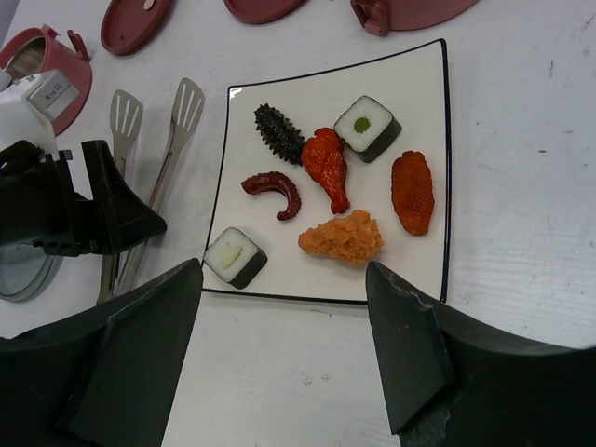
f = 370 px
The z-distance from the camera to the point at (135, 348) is 9.0cm.
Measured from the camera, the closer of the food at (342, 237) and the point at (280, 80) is the food at (342, 237).
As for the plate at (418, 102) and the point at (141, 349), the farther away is the plate at (418, 102).
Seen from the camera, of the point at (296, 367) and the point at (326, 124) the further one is the point at (326, 124).
